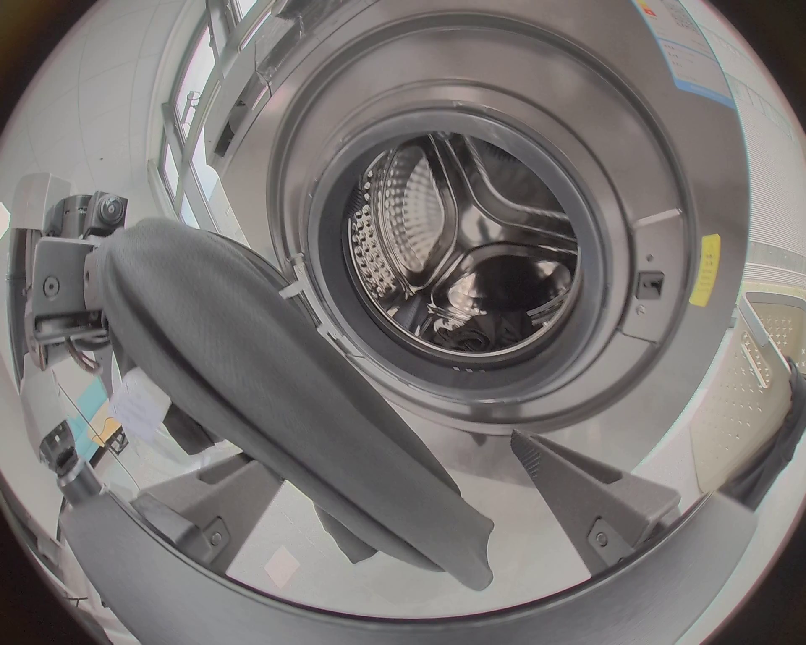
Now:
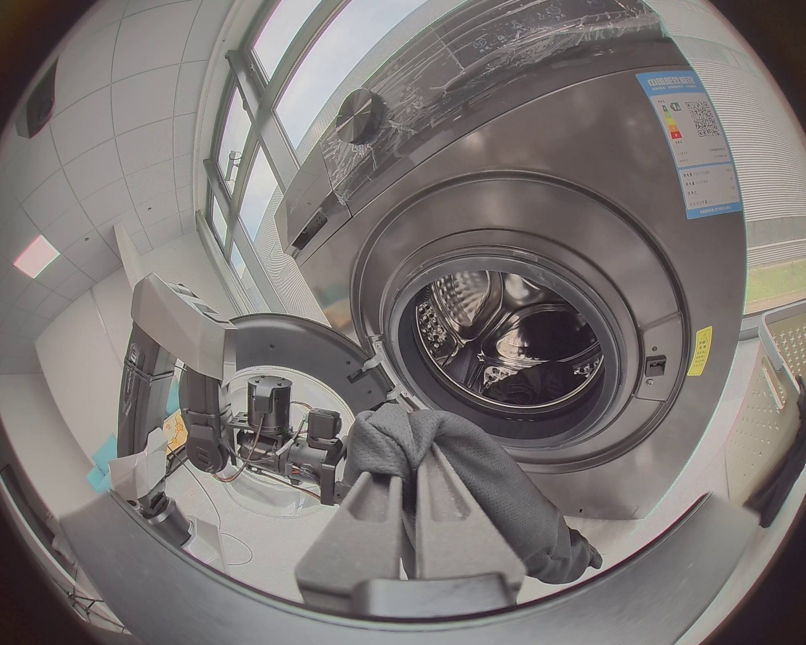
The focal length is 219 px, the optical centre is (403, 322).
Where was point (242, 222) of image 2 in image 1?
[193, 169]
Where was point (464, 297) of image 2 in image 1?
[414, 234]
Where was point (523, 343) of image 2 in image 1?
[478, 293]
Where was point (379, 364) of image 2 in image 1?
[301, 293]
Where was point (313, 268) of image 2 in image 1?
[233, 176]
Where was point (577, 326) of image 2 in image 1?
[538, 277]
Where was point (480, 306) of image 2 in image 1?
[432, 247]
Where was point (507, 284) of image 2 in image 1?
[463, 221]
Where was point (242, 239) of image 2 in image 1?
[192, 189]
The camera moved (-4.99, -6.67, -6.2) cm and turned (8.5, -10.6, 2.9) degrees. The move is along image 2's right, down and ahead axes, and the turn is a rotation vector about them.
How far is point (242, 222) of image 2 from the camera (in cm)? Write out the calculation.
Same point in image 1: (193, 169)
Lens distortion: too large to triangulate
Depth by eye ≈ 207.6 cm
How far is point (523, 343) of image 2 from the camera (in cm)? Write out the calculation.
Same point in image 1: (478, 293)
Lens distortion: too large to triangulate
Depth by eye ≈ 54.8 cm
